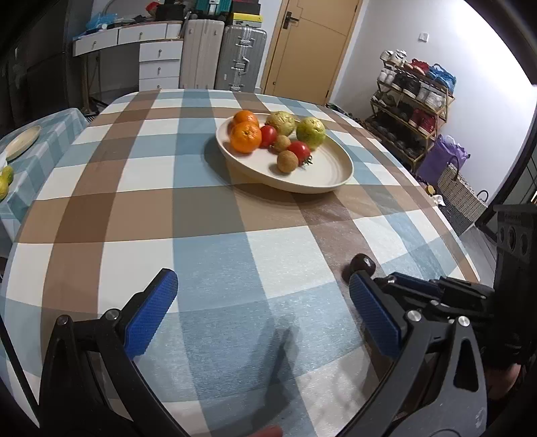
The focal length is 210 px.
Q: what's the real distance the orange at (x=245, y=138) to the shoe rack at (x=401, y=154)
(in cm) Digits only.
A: 177.9
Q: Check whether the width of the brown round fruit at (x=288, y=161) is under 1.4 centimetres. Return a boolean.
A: False
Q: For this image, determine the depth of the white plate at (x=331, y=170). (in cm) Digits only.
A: 32.2
